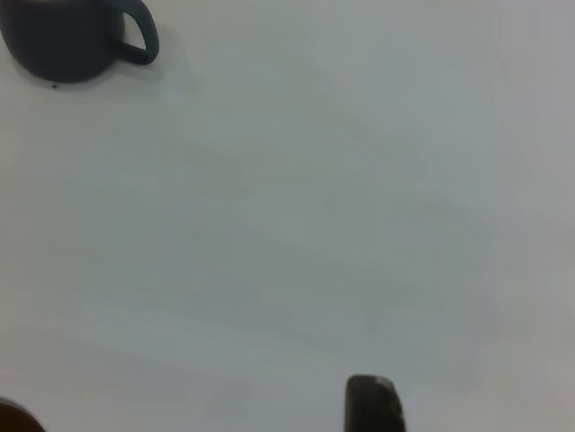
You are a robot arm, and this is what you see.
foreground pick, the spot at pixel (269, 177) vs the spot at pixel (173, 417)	spot at pixel (173, 417)
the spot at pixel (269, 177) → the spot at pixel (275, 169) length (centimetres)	0.9
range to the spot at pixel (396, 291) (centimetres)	50.4
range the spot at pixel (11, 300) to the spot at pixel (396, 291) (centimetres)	25.9
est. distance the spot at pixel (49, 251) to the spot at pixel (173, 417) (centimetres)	14.5
